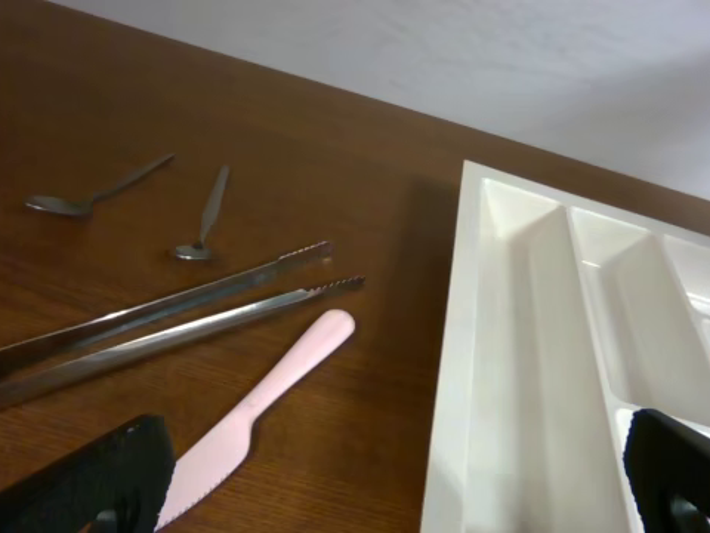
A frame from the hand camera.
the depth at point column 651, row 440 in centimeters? 8.1 cm
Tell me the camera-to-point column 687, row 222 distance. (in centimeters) 51.7 cm
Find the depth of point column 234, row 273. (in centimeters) 32.9 cm
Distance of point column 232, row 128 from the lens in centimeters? 46.9 cm
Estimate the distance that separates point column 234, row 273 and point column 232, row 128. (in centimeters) 19.8 cm
